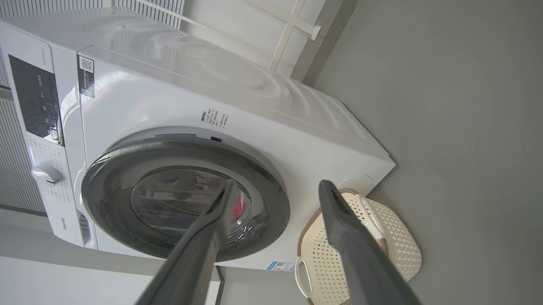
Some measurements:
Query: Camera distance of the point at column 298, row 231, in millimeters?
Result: 636 mm
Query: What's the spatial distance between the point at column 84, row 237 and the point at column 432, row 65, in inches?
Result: 41.7 in
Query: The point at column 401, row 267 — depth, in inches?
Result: 14.0 in
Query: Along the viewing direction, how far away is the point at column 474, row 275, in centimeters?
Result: 32.5 cm
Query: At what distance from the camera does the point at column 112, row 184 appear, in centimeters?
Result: 42.1 cm
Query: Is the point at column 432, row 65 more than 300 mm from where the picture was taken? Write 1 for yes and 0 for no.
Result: 1
